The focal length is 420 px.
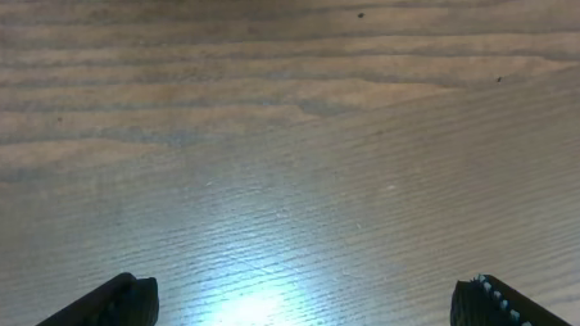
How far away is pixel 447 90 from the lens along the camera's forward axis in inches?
10.58

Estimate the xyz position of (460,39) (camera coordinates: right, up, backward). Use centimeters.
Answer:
(11.2, 8.1, -26.7)

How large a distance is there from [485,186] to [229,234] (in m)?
0.17

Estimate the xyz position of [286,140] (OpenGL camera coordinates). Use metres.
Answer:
(-0.002, 0.014, -0.251)

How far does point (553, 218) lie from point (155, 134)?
0.915 ft

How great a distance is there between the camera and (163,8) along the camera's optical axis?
23.0 cm

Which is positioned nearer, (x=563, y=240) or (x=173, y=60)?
(x=173, y=60)

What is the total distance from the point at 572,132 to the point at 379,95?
154mm

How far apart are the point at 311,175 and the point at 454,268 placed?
0.12 m

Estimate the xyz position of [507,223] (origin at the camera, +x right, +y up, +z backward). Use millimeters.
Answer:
(153, -43, -288)

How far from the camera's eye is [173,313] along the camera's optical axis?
24.8 cm

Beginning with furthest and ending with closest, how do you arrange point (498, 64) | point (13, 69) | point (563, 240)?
point (563, 240) > point (498, 64) > point (13, 69)

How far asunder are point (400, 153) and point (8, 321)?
0.24 meters

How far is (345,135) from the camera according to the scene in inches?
10.15

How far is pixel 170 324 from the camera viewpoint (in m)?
0.25

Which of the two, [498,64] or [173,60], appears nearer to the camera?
[173,60]

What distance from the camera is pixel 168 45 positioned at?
233mm

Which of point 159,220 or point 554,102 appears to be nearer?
point 159,220

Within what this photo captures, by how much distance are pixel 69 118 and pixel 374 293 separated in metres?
0.21

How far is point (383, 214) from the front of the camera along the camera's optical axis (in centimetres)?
26.8

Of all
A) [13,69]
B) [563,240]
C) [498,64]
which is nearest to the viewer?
[13,69]

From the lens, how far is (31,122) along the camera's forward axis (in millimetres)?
223

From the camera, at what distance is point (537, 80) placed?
281 millimetres
